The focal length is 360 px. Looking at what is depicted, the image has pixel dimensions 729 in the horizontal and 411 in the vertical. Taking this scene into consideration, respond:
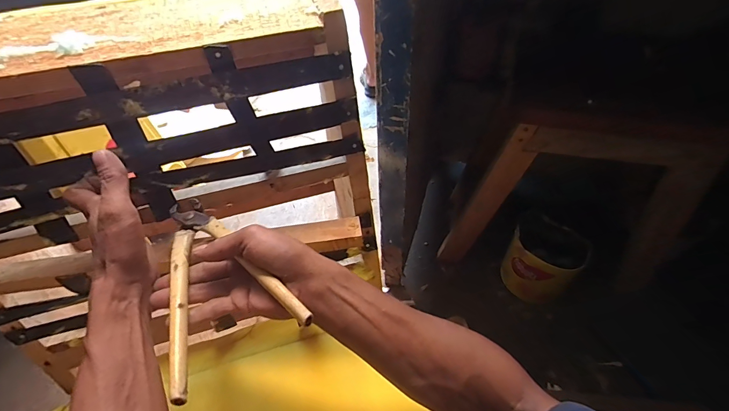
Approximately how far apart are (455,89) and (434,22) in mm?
162

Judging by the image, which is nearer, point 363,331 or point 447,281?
point 363,331

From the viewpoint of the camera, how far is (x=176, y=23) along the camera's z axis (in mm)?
374

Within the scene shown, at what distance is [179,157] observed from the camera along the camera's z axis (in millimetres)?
406

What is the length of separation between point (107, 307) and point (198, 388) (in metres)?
0.22

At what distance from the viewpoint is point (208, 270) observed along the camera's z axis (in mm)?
363

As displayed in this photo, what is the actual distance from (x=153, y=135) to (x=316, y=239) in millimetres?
742

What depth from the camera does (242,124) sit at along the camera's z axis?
1.397ft

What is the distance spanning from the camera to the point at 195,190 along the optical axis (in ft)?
1.47

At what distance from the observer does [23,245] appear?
1.326ft

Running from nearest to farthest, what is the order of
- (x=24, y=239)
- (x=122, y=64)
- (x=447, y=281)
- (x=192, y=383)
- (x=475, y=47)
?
(x=122, y=64) < (x=24, y=239) < (x=192, y=383) < (x=475, y=47) < (x=447, y=281)

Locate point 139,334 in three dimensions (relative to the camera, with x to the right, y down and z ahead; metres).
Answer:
(-0.196, 0.113, 0.311)

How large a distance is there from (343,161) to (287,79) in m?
0.12

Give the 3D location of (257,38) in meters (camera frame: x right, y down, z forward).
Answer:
(-0.107, -0.167, 0.364)

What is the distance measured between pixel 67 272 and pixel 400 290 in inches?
25.28

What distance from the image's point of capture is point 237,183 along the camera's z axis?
1.478 ft

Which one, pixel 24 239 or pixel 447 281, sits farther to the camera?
pixel 447 281

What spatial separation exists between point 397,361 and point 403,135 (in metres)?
0.35

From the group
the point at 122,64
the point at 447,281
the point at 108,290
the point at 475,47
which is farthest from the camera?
the point at 447,281

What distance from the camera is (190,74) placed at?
363 mm

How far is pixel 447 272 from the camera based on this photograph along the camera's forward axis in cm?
91.0

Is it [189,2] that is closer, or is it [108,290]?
[108,290]

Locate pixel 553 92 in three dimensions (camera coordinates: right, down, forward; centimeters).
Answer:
(45.4, -27.0, 87.7)
